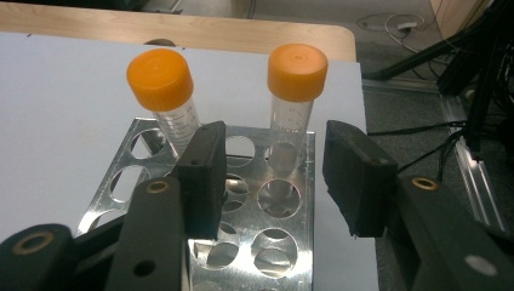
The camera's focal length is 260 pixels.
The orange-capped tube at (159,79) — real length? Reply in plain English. That's around 3.2 cm.
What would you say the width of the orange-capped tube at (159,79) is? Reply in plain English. Around 1.7 cm, I'd say.
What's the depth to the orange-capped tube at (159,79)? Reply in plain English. Somewhere near 8.7 cm.
